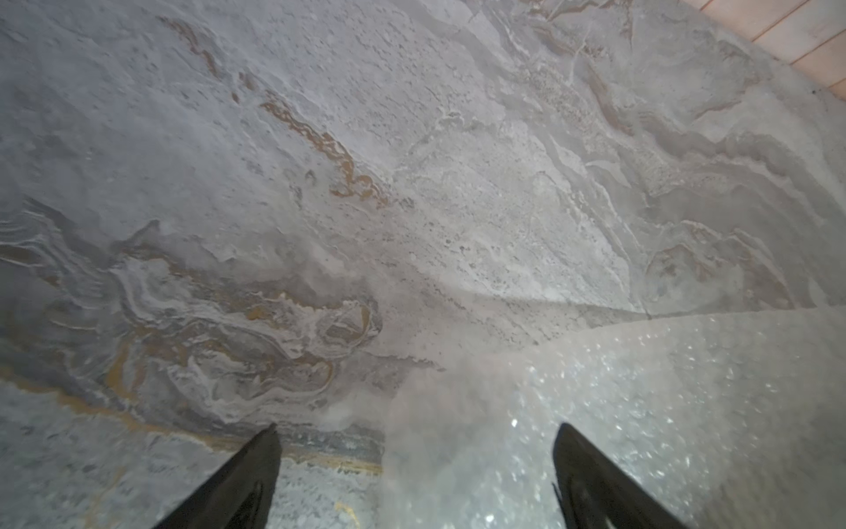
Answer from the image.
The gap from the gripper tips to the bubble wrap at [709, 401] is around 20.8 centimeters.
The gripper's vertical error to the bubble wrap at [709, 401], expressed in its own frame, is 6.5 centimeters down.
